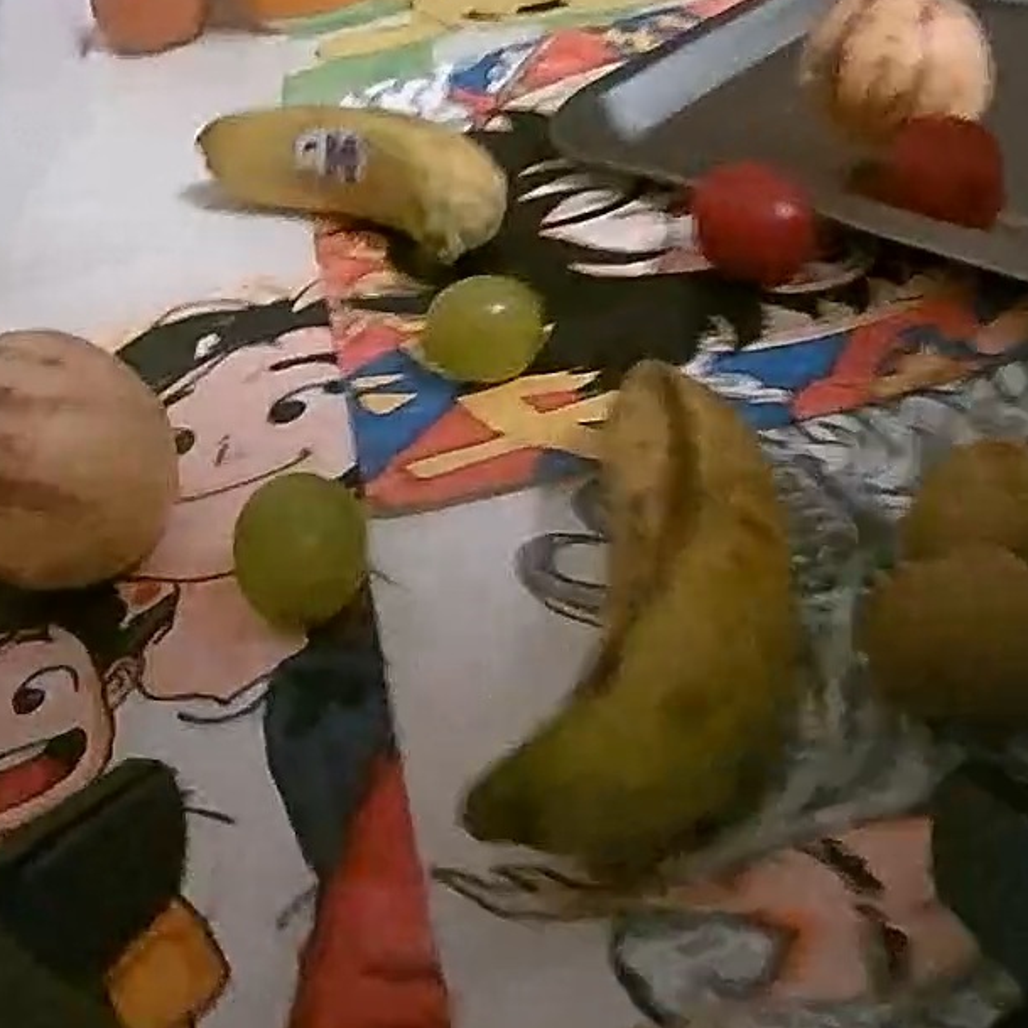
In standard image pixel coordinates, would the check x(the brown round fruit seen at (53, 485)) > x(the small banana seen at (362, 173)) pass? -> No
In the OpenGL convention, where the camera looks down the negative z axis, which object has the more negative z value, the brown round fruit seen at (53, 485) or the small banana seen at (362, 173)? -> The small banana
To stop the small banana seen at (362, 173) from being pushed sideways into the pale round fruit seen at (893, 54), which side of the small banana seen at (362, 173) should a stopper go on, right or left, as the camera sees it? -> Right
Sweeping your gaze from the left side of the picture, which of the pale round fruit seen at (893, 54) or the large banana seen at (665, 637) would you notice earlier? -> The large banana
Suppose the image is a map with north at the top. Is the brown round fruit seen at (53, 485) north of the small banana seen at (362, 173)? -> No
Does the large banana seen at (665, 637) fall short of being as close to the camera as the small banana seen at (362, 173)? -> No
